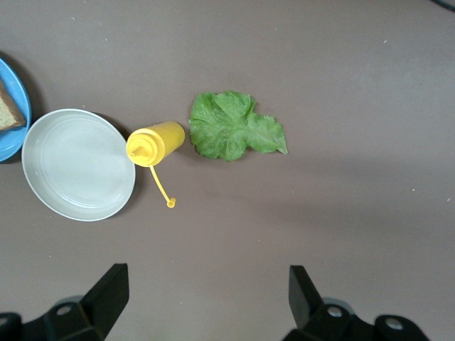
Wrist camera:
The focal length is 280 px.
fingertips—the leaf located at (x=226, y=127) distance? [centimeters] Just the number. 30.9
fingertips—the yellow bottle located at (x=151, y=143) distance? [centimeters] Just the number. 19.8
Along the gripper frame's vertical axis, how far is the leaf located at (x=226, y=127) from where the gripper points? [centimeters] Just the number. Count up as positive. 9.8
